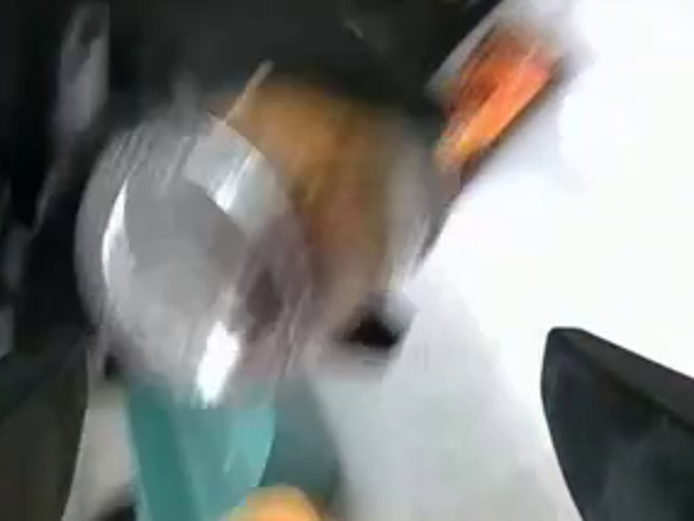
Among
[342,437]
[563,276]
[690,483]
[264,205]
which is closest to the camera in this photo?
[690,483]

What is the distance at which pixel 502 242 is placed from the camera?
1.641 ft

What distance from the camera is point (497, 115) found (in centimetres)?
53.0

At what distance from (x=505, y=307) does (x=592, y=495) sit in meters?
0.39

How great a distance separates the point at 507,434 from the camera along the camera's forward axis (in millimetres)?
447

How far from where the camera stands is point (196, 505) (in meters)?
0.56

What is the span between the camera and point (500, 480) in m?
0.44

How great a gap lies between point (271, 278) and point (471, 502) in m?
0.37

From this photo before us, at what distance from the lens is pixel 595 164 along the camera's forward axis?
0.48m

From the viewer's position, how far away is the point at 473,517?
44.1 centimetres

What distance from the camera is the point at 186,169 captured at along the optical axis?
0.347 ft

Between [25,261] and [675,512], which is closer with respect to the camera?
[675,512]

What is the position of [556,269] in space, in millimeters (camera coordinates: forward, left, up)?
(469, -118, -4)

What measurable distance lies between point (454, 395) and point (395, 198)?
0.38 m

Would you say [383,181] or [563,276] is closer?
[383,181]

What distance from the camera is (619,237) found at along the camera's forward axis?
1.486 ft

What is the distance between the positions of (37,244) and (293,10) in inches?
2.90

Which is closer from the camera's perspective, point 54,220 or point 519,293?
point 54,220

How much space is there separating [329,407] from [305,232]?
1.445 feet

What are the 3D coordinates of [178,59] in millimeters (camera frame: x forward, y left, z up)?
(122, 27, 32)

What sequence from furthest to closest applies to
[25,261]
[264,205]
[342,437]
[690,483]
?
1. [342,437]
2. [25,261]
3. [264,205]
4. [690,483]

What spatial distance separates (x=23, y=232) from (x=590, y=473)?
115 mm

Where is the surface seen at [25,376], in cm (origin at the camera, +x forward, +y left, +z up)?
(8.4, 3.6, -1.3)
